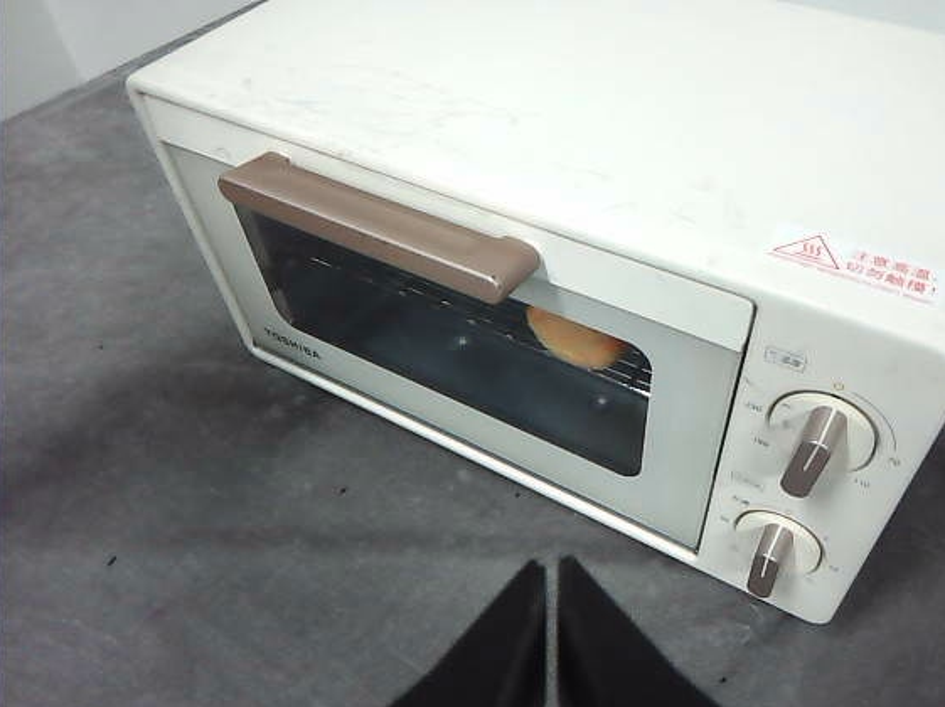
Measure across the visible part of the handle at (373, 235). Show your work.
Real span: about 2.3 cm
Opposite edges: (366, 255), (387, 200)
Apparent span = sqrt((387 - 366)^2 + (255 - 200)^2) = 59 px
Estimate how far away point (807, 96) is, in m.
0.300
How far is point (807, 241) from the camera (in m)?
0.244
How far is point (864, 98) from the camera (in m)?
0.298
